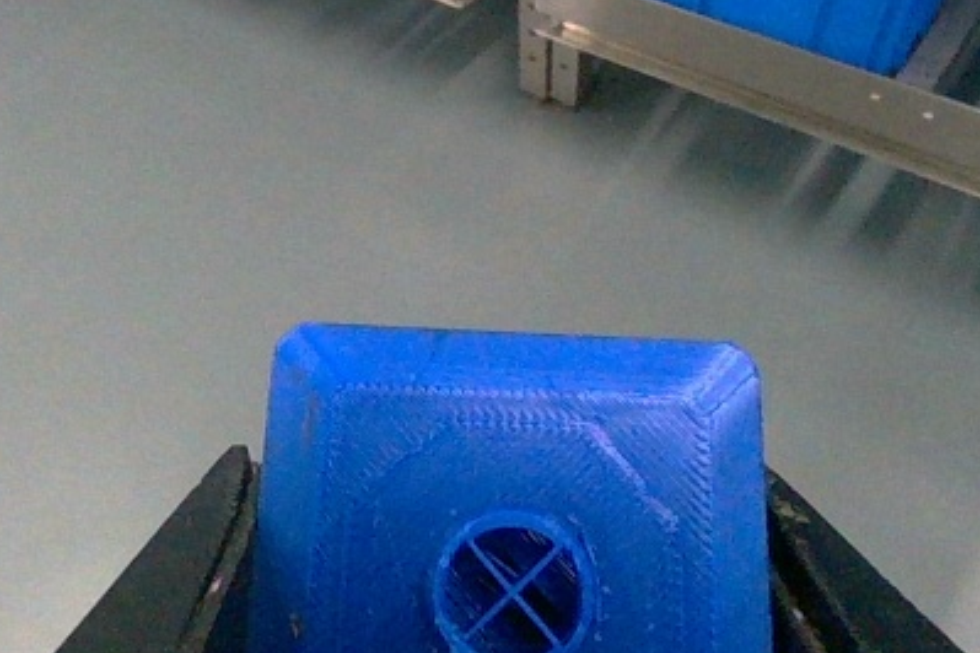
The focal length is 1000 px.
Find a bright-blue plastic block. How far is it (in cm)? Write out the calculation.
Pixel: (507, 600)
Edge pixels: (256, 564), (767, 564)
Size in the image = 767 - 256 = 511 px
Actual size ≈ 4.1 cm
Distance from the camera = focal length × actual size / size in the image = 1000 × 4.1 / 511 = 8.0 cm
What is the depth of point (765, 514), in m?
0.08
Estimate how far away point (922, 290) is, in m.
1.37
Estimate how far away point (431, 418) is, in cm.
8.1
